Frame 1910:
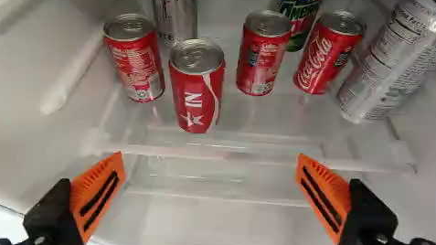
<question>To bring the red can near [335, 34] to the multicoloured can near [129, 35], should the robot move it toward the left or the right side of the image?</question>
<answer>left</answer>
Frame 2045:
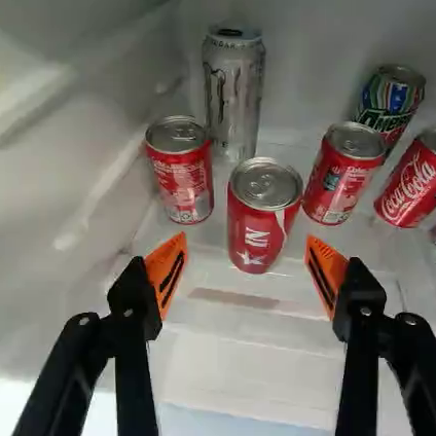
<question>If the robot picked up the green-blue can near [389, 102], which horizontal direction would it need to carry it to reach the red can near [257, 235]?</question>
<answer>left</answer>
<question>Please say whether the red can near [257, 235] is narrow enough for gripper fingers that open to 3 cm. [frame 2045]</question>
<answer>No</answer>
